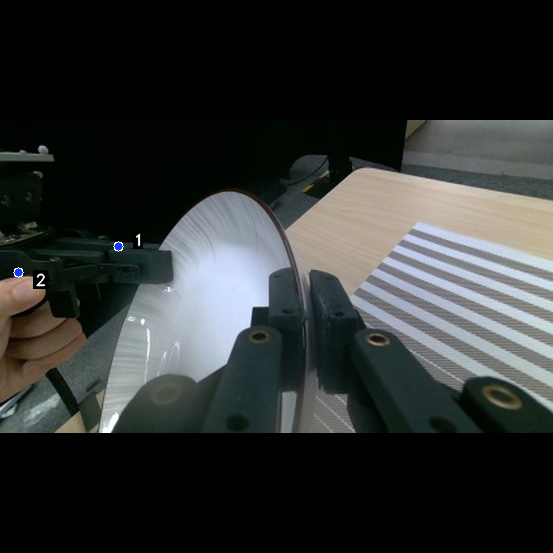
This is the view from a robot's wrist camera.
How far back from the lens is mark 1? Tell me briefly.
Estimated at 20.6 centimetres.
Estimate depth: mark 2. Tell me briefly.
Maybe 17.0 centimetres.
